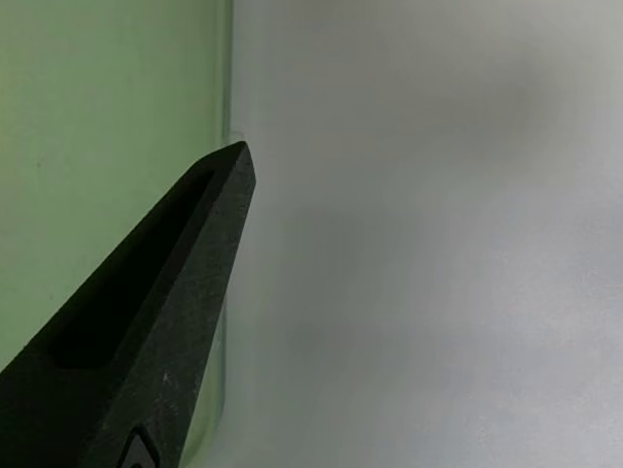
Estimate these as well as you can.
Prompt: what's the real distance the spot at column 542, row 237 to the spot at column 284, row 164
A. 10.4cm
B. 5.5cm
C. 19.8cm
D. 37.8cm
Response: A. 10.4cm

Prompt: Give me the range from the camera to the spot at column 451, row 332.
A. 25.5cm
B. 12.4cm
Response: A. 25.5cm

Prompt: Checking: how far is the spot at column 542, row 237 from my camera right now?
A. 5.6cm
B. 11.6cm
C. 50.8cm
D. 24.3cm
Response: D. 24.3cm

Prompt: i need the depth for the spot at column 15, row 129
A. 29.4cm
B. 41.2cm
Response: A. 29.4cm

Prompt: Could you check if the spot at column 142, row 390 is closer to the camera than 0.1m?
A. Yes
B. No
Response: A. Yes

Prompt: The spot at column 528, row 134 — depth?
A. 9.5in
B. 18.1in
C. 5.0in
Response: A. 9.5in

